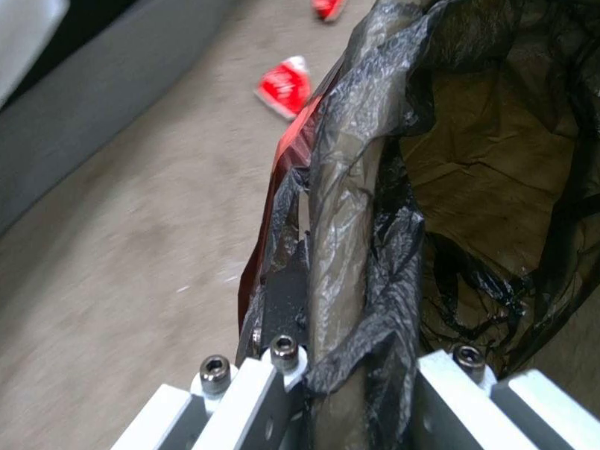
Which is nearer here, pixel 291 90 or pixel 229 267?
pixel 229 267

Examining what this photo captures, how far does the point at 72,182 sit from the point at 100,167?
59 millimetres

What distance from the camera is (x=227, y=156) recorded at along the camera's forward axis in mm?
749

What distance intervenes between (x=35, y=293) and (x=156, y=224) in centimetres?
21.1

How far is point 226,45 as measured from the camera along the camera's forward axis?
990mm

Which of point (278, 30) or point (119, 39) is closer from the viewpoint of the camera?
point (119, 39)

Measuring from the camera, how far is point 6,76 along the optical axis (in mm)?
531

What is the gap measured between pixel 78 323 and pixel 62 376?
0.217 ft

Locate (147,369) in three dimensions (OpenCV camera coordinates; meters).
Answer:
(-0.218, 0.156, 0.512)

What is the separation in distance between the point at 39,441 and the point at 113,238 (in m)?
0.268

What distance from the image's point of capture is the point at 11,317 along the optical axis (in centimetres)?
56.6

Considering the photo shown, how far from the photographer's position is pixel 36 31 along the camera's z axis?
55.6 cm

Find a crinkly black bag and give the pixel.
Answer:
(455, 148)

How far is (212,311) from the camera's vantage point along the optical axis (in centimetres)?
56.3

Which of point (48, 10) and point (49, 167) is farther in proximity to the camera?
point (49, 167)

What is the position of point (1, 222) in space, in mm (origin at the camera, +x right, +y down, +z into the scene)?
(-558, -4, 659)

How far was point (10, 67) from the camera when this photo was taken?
0.534m

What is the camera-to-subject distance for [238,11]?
3.572ft
